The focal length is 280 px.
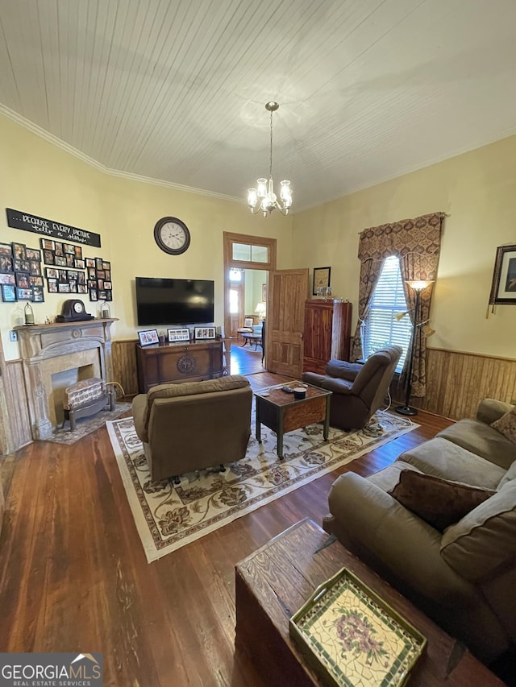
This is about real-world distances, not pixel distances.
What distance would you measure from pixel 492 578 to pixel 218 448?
6.11ft

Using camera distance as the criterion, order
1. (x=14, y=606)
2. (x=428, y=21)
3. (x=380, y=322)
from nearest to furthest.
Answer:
1. (x=14, y=606)
2. (x=428, y=21)
3. (x=380, y=322)

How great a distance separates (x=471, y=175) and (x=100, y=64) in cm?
410

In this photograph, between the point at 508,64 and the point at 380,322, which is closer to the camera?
the point at 508,64

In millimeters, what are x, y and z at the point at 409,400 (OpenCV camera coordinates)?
(2298, 865, 4230)

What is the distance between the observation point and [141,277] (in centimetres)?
458

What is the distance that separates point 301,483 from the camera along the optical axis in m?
2.50

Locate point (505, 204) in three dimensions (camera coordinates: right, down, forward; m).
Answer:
(2.87, -1.62, 3.25)

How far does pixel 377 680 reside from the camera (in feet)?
2.57

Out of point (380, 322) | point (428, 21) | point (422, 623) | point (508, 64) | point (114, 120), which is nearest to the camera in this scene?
point (422, 623)

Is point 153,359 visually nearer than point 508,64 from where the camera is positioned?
No

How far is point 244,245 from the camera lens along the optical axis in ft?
18.9

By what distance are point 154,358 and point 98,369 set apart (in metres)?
0.80

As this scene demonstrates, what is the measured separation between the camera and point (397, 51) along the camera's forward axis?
2.12 meters

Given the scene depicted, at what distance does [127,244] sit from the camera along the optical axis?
4.47 metres

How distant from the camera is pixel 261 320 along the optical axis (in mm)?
10297

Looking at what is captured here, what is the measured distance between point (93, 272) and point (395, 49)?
13.3 feet

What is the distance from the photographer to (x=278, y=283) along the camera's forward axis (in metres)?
5.85

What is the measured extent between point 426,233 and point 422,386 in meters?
2.16

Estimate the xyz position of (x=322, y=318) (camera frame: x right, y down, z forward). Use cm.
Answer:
(113, -44, 493)

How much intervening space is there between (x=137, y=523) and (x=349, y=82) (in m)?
3.96

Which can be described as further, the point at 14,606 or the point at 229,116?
the point at 229,116

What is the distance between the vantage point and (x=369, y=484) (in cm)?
147
